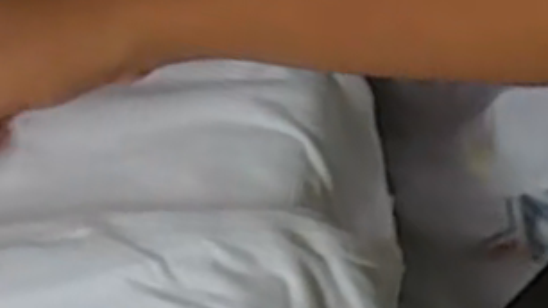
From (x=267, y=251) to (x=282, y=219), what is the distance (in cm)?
1.6

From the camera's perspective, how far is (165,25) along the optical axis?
418 mm

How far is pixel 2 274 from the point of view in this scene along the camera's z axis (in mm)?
462

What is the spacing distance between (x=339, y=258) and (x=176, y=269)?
2.85 inches

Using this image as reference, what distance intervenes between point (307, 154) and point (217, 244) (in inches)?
2.68

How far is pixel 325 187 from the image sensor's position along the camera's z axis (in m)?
0.53

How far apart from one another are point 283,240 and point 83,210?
8.3cm

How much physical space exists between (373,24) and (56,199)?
0.526 ft

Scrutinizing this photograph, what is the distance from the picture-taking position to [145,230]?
1.561ft

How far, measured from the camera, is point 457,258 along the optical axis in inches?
34.14

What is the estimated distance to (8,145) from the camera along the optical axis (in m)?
0.50

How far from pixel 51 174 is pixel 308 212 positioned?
11.1 cm

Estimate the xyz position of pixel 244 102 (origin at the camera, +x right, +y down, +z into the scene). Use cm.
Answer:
(-1.3, -2.2, 51.1)

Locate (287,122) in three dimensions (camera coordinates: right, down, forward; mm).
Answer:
(6, -14, 515)

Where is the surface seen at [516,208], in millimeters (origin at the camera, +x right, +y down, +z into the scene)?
(167, 37, 820)

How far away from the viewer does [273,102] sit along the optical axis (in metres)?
0.51

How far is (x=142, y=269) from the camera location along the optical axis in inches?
18.65

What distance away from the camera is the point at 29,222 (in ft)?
1.57
